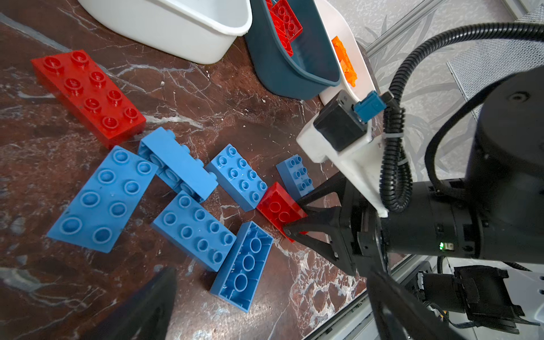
Question: To keep a napkin apart from the red lego @ [68, 73], which side of the photo, right or left, should it be placed on?
Answer: right

Question: Rotating the picture 90 degrees counterclockwise, which would sit farther left, the red lego @ [68, 73] or the small red plastic brick @ [278, 207]?
Answer: the red lego

Question: Is the gripper's right side, from the camera's view, the side facing the red lego @ [68, 73]?
Answer: no

